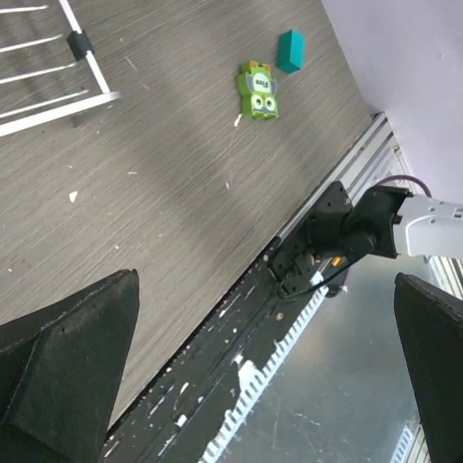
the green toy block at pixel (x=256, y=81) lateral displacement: 18 mm left
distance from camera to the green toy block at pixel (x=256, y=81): 549 mm
